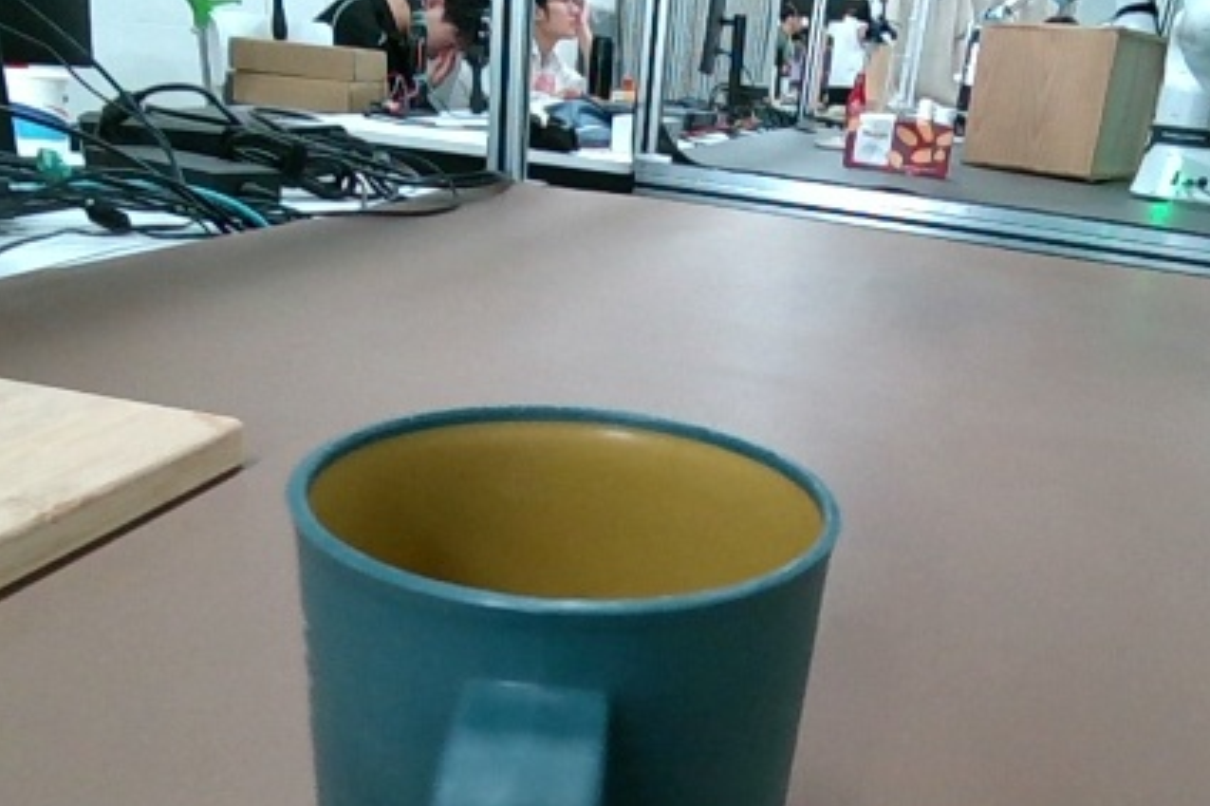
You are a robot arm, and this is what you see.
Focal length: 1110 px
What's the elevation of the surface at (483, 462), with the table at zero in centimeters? Relative to the table, the height of the surface at (483, 462) is 8.7 centimeters.
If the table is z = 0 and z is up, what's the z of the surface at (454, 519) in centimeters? Measured up from the table, the surface at (454, 519) is at 7.8 centimeters.
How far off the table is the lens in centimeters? The lens's height over the table is 15.4 centimeters.
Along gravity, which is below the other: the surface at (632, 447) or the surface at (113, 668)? Of the surface at (632, 447) and the surface at (113, 668), the surface at (113, 668) is lower.
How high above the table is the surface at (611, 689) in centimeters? Relative to the table, the height of the surface at (611, 689) is 8.4 centimeters.
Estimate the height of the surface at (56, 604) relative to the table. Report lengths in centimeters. Measured up from the table, the surface at (56, 604) is at 0.0 centimeters.
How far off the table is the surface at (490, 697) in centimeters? Relative to the table, the height of the surface at (490, 697) is 8.4 centimeters.
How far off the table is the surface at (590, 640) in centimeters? The surface at (590, 640) is 9.1 centimeters above the table.
